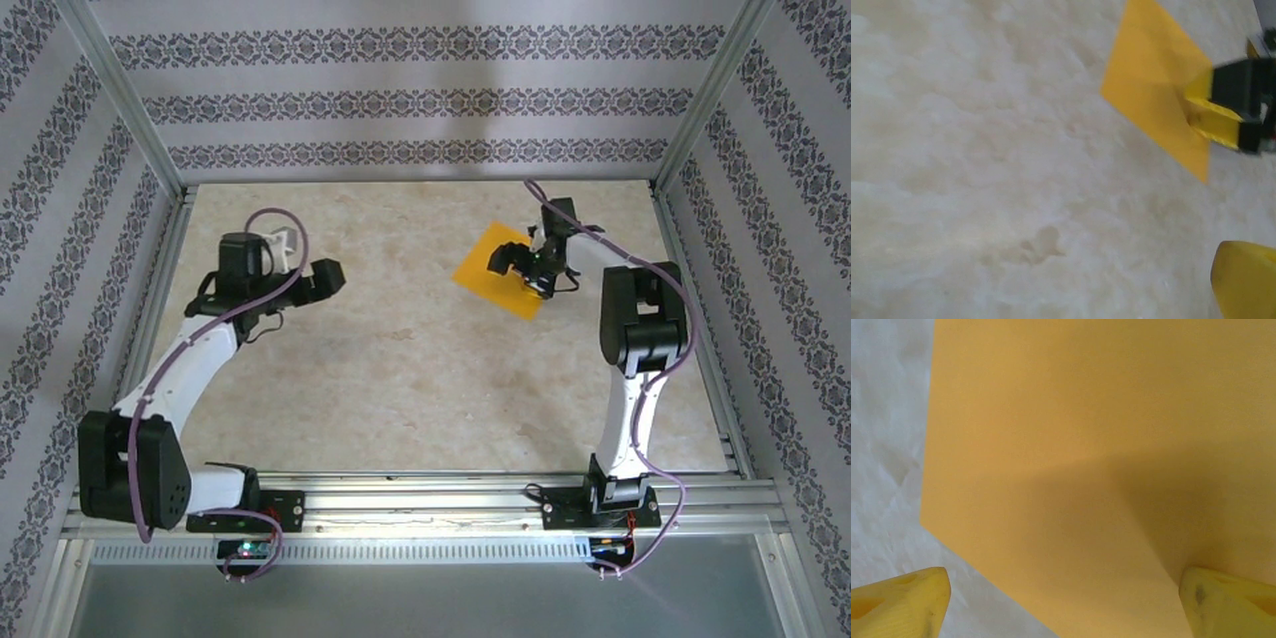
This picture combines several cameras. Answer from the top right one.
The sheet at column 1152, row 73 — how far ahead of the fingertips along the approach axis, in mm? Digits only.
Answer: 373
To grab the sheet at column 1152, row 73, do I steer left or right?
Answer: right
